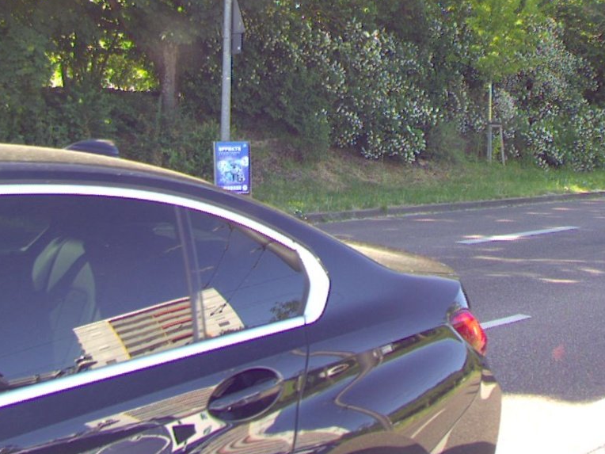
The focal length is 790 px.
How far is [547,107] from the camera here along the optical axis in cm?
2660

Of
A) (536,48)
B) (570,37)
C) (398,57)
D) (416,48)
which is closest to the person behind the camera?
(398,57)

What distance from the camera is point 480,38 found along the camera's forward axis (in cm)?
2615

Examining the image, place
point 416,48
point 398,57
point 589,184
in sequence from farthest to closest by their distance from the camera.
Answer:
point 416,48
point 398,57
point 589,184

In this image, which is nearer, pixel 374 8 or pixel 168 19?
pixel 168 19

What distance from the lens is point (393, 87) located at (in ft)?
71.9

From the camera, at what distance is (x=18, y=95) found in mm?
13106

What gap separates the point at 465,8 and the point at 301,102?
957 cm

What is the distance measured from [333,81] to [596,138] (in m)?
12.3

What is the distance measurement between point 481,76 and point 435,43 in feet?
5.66

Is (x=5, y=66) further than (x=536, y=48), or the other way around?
(x=536, y=48)

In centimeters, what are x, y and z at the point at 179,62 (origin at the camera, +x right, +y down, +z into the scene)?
(-264, -338, 1637)

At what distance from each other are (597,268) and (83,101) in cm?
1014

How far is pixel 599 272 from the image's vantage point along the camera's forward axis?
897 cm

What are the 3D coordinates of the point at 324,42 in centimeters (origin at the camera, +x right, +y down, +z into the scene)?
(58, -470, 2049)

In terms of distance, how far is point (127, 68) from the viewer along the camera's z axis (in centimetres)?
2092

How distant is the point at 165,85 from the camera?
642 inches

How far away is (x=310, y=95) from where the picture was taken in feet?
64.8

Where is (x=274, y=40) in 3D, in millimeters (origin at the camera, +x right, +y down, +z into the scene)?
(-691, -4395, 18976)

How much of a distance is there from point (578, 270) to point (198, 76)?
11836 mm

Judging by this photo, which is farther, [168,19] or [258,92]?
[258,92]

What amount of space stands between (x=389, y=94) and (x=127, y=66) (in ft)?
23.9

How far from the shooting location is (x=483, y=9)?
22.7 metres
